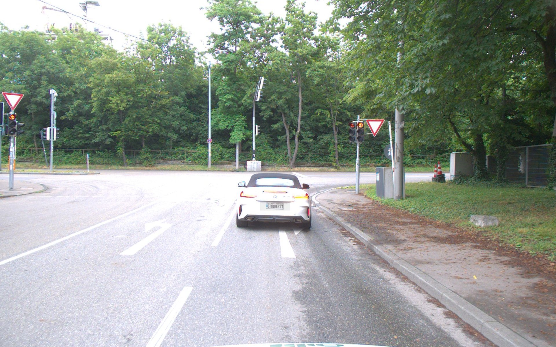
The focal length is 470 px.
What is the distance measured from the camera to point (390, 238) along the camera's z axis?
940 cm

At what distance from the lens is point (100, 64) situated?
4251 cm

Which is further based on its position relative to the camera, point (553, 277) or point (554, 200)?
point (554, 200)

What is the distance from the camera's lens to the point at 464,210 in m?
13.1

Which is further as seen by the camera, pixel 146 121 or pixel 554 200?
pixel 146 121

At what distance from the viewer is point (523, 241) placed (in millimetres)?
8311

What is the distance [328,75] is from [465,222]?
115ft

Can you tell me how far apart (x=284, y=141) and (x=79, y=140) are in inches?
810

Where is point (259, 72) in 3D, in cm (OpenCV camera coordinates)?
(-222, -920, 4567)

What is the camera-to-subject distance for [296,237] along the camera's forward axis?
1009 centimetres

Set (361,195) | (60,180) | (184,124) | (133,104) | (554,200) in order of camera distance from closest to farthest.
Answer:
(554,200) < (361,195) < (60,180) < (133,104) < (184,124)

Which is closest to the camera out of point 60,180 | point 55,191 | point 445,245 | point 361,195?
point 445,245

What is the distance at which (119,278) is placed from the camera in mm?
6187

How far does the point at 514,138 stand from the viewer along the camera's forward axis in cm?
2339

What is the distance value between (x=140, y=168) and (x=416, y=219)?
3710cm

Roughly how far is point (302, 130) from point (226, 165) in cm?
837

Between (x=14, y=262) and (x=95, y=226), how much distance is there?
3.78 metres

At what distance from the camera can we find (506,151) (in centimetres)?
2342

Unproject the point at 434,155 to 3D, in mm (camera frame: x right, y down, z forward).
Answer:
(15716, -1504, 48381)

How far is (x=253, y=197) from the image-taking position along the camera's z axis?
434 inches

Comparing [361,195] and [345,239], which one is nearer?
[345,239]

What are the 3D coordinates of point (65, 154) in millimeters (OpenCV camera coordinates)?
(-21652, -1516, 46565)

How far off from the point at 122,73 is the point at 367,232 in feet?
124
